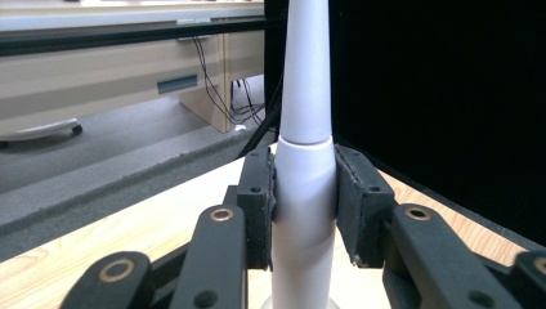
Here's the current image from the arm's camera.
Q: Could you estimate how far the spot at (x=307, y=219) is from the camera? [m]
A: Approximately 0.095 metres.
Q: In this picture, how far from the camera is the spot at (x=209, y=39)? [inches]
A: About 54.7 inches from the camera.
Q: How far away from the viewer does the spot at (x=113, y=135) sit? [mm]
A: The camera is 1634 millimetres from the spot at (x=113, y=135).
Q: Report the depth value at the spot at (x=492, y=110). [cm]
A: Depth: 74.1 centimetres.
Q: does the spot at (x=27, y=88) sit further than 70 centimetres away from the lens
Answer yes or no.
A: Yes
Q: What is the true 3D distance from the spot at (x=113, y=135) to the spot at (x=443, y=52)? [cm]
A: Estimated: 166.2 centimetres.
